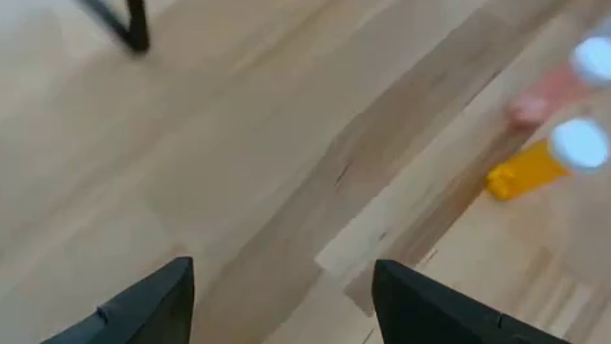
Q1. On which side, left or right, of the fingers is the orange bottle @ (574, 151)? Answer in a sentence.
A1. Aligning the TCP with the orange bottle @ (574, 151) requires a shift to the right.

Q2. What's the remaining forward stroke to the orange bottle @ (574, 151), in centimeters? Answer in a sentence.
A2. To be level with the orange bottle @ (574, 151), the gripper must still advance 10.5 cm.

